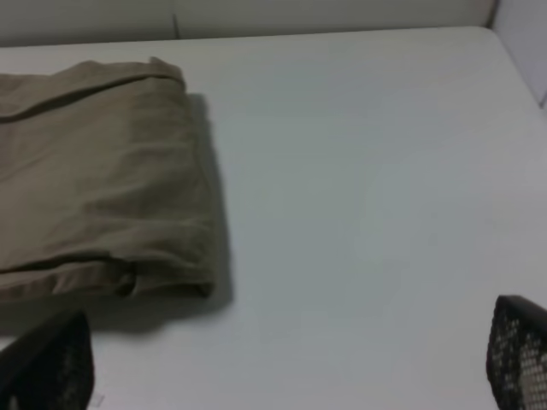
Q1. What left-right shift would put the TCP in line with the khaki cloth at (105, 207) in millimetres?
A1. Left by 130mm.

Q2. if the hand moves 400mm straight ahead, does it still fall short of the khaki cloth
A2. No.

